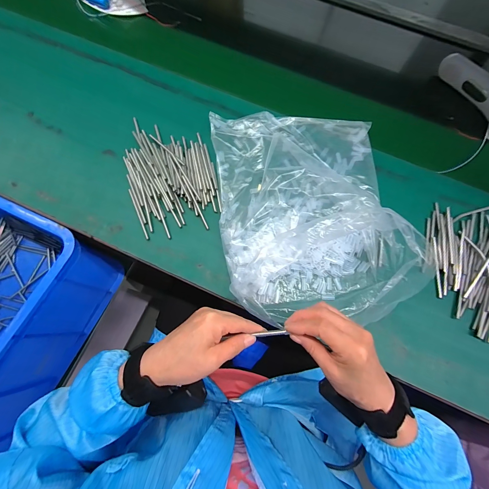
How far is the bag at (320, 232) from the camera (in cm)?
40.5
